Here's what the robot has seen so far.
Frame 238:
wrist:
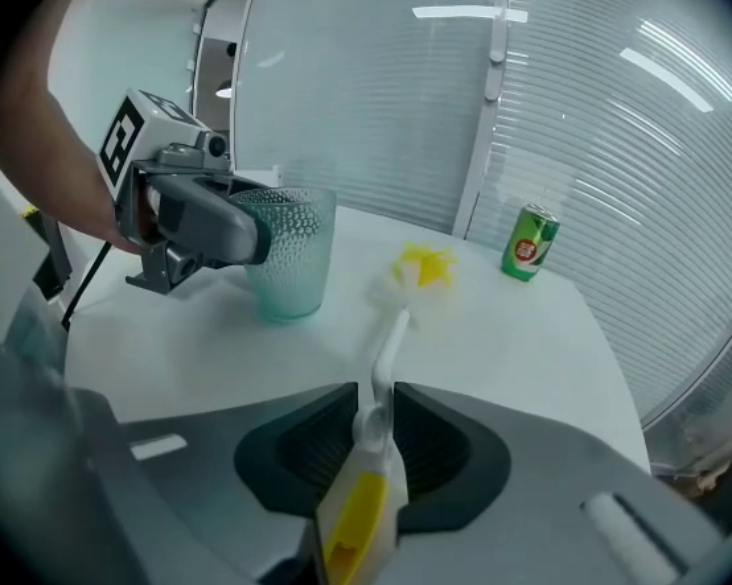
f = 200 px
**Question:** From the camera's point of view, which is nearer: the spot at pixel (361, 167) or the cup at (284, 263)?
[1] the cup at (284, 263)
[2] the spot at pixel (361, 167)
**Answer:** 1

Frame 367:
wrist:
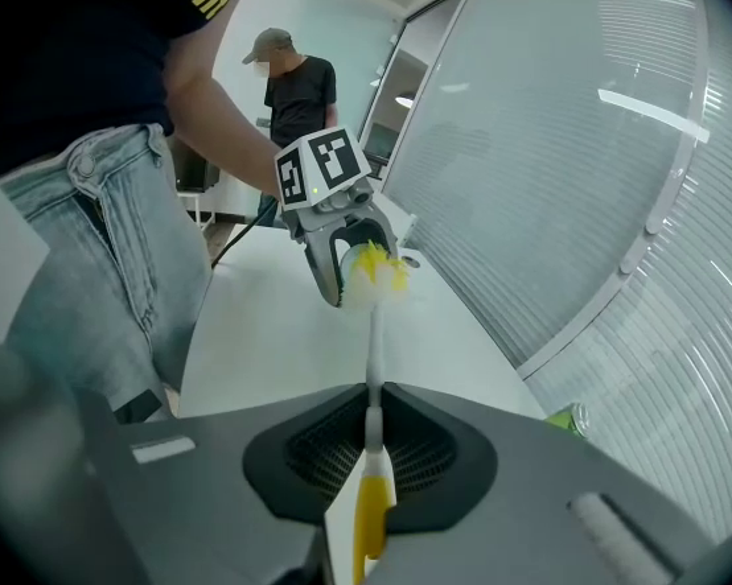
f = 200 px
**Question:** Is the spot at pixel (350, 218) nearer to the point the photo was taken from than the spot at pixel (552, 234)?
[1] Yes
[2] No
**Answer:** 1

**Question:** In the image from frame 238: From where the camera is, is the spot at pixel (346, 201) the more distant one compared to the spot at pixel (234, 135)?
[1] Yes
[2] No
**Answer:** 2

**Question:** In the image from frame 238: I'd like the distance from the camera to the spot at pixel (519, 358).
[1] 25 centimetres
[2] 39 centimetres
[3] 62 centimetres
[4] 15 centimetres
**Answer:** 4

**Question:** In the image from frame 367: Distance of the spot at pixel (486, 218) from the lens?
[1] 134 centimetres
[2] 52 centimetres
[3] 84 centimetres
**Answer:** 2

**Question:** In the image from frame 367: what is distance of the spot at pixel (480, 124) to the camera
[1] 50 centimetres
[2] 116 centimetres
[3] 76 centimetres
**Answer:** 1

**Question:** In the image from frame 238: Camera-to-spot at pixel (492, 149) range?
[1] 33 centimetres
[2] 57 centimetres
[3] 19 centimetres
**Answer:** 1

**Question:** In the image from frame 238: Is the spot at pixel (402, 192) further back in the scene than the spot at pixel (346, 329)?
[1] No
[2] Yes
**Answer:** 2

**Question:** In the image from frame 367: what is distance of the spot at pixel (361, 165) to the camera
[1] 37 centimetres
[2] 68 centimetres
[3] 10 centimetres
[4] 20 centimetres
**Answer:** 4

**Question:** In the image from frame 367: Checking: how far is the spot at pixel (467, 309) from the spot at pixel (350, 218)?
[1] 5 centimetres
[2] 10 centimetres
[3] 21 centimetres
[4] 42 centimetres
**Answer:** 4

